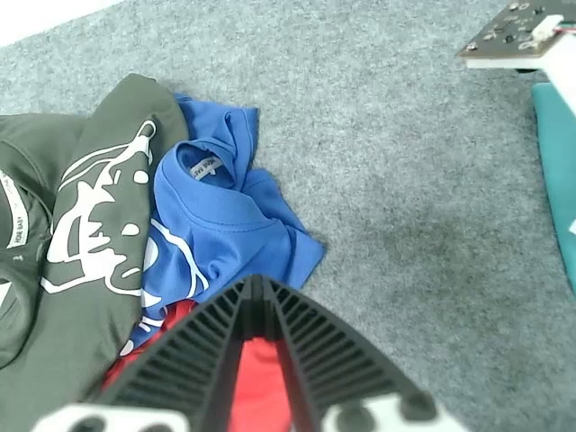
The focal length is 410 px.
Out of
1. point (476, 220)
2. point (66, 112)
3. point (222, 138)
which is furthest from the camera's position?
point (66, 112)

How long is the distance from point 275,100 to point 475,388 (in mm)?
246

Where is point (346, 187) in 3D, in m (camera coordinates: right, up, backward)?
(0.043, 0.021, -0.292)

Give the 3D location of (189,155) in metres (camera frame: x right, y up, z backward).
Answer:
(-0.066, 0.042, -0.276)

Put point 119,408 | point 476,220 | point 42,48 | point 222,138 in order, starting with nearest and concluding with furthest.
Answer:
point 119,408, point 476,220, point 222,138, point 42,48

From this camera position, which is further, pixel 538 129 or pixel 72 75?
pixel 72 75

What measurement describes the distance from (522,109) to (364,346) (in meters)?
0.260

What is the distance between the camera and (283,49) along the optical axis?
34.7 centimetres

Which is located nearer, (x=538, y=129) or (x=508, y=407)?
(x=508, y=407)

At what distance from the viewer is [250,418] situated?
227 millimetres

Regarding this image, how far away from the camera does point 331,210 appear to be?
289 millimetres

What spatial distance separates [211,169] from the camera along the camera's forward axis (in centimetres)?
29.4

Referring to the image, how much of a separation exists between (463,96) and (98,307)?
0.279m

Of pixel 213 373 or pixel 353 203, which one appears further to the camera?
pixel 353 203

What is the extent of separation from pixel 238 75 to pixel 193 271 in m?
0.185

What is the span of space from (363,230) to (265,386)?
0.387 ft

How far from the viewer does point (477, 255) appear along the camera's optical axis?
0.258 meters

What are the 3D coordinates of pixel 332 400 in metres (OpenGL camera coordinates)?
(0.009, -0.036, -0.080)

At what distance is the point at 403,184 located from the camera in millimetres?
284

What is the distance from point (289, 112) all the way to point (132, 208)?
14.1cm

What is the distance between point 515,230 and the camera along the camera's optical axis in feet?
0.847

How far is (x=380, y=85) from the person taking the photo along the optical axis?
12.38 inches

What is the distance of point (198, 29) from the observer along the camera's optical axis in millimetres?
375
